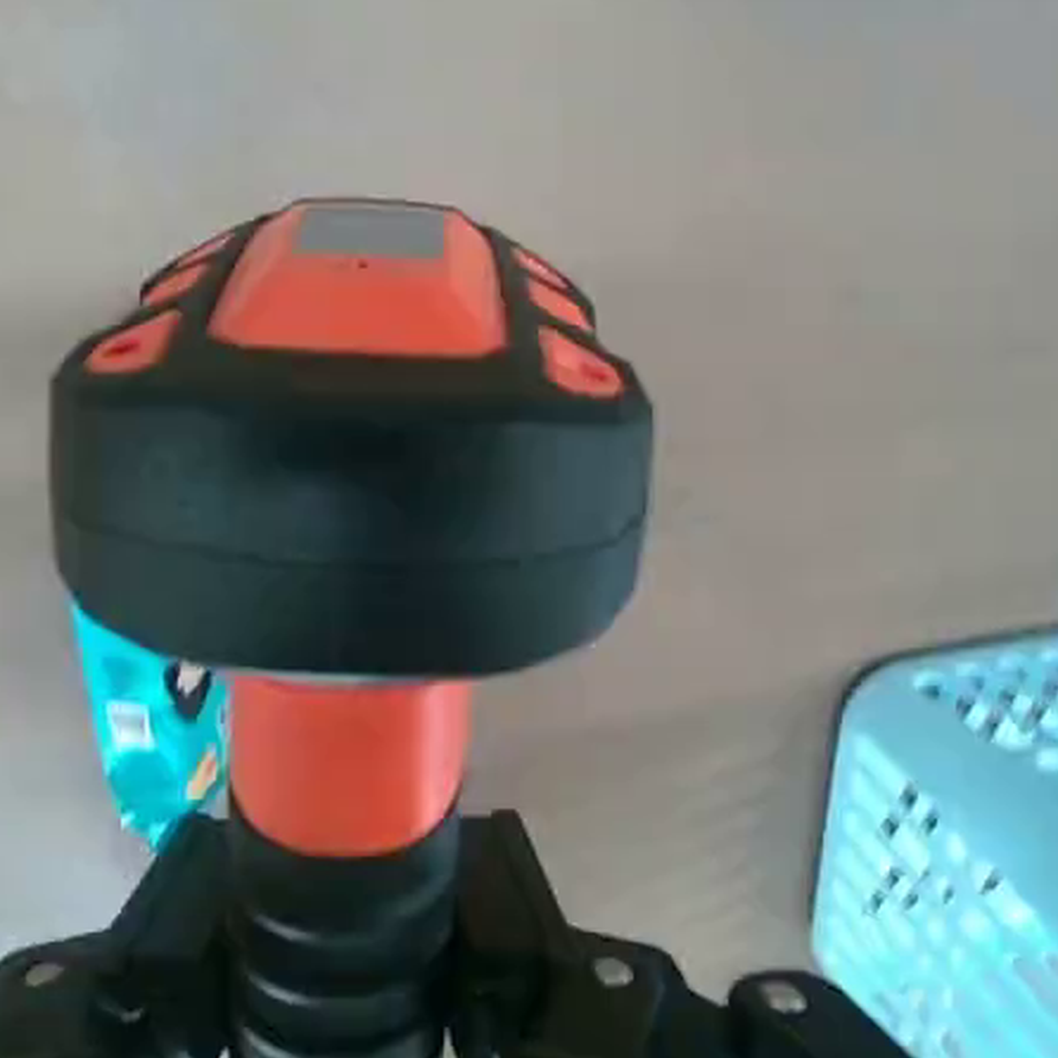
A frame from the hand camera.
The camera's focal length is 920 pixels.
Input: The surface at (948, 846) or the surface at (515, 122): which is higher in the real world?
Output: It's the surface at (948, 846).
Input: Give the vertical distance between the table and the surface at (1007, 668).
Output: Its height is 2.4 cm.
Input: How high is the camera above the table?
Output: The camera is at 29.9 cm.
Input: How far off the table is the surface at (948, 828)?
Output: Its height is 8.2 cm.
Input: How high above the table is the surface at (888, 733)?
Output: It's 3.4 cm up.
